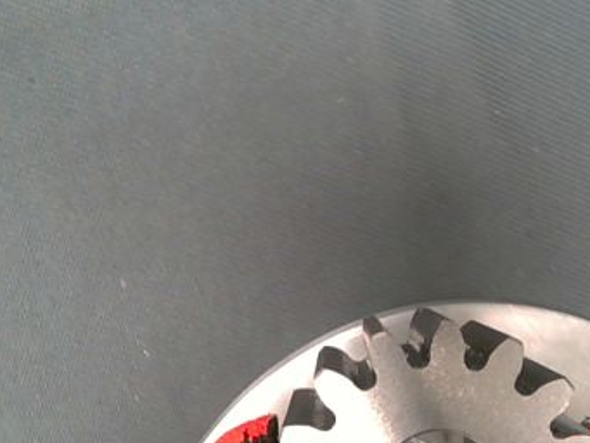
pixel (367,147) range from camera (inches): 5.6
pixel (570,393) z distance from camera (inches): 3.1
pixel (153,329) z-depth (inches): 5.5
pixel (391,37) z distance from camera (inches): 5.6
